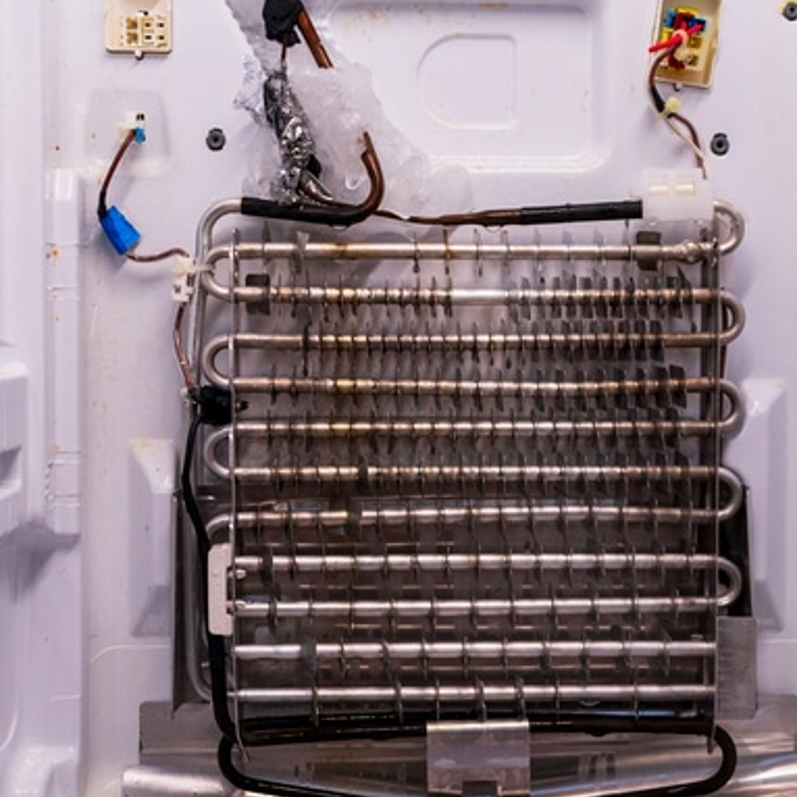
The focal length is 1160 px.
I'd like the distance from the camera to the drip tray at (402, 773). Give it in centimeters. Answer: The z-distance from the camera to the drip tray at (402, 773) is 73.2 cm.
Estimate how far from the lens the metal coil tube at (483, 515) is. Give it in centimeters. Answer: Relative to the camera, the metal coil tube at (483, 515) sits at a depth of 69.3 cm.
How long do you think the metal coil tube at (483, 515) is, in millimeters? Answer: Along its longest axis, the metal coil tube at (483, 515) measures 311 mm.
